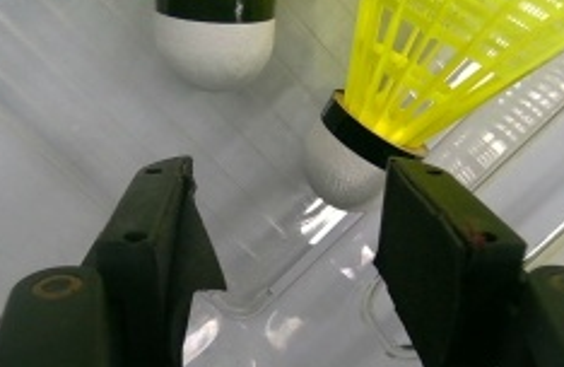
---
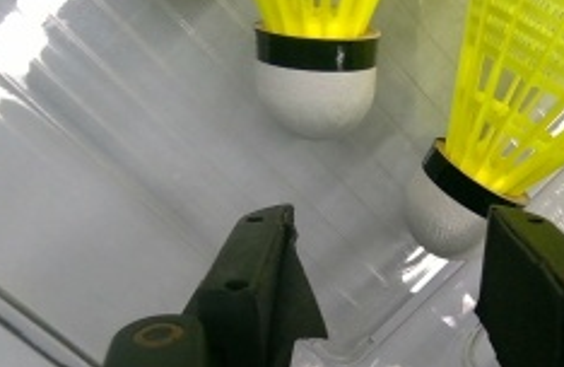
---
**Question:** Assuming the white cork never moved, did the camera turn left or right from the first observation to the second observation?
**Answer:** left

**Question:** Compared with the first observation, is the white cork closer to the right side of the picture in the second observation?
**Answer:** yes

